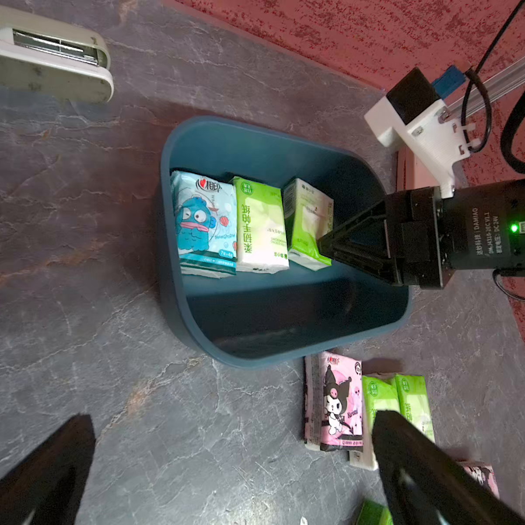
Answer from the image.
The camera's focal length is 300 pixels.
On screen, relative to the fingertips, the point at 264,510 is lower.
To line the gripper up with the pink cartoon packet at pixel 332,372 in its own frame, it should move 9 cm to the right and 11 cm down.
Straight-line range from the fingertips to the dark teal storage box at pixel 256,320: 17 cm.
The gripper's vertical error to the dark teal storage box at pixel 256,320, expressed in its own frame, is 7 cm down.
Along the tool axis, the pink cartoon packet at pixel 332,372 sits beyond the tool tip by 13 cm.
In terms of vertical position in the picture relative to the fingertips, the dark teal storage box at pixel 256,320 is further up.
